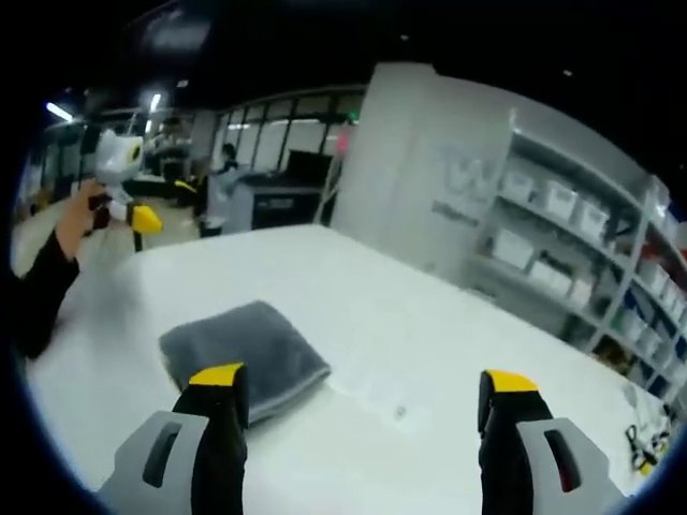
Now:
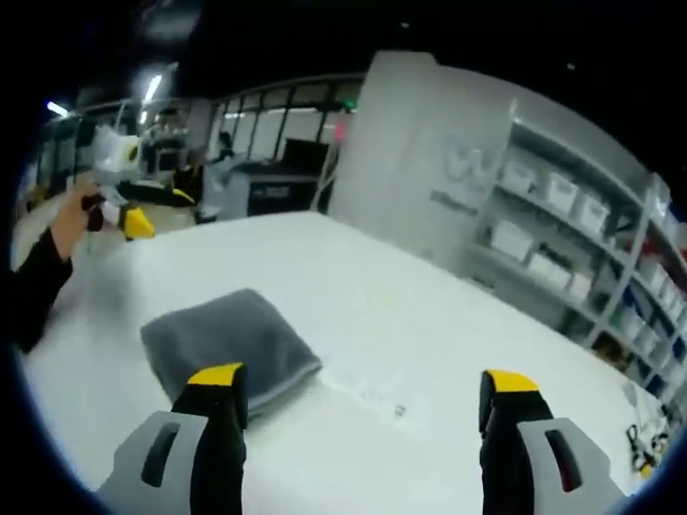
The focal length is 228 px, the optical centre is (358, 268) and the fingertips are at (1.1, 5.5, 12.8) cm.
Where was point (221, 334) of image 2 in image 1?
[237, 343]
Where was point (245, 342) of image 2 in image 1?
[258, 351]
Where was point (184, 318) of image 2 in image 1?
[201, 328]
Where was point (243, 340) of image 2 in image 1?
[256, 349]
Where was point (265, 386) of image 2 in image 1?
[275, 391]
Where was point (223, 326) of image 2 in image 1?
[238, 336]
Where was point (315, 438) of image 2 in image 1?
[322, 438]
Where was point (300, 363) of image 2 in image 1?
[309, 369]
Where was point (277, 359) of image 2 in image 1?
[288, 367]
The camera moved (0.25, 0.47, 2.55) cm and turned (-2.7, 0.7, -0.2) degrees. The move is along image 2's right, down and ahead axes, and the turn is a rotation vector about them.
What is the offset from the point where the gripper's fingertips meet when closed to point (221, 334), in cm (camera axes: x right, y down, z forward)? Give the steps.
Same point in image 1: (237, 343)
Lens distortion: too large to triangulate
Estimated depth: about 21.8 cm
Right of the camera: about -15.6 cm
Down from the camera: about 7.5 cm
Offset = (right, down, depth) - fingertips = (-15.6, 7.5, 21.8) - (1.1, 5.5, 12.8) = (-16.7, 2.0, 9.0) cm
Between the fingers? no
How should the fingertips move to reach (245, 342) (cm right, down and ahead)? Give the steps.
Same point in image 1: (258, 351)
Lens distortion: too large to triangulate
Estimated depth: about 22.5 cm
Right of the camera: about -12.8 cm
Down from the camera: about 8.5 cm
Offset = (right, down, depth) - fingertips = (-12.8, 8.5, 22.5) - (1.1, 5.5, 12.8) = (-13.9, 3.0, 9.7) cm
Between the fingers? no
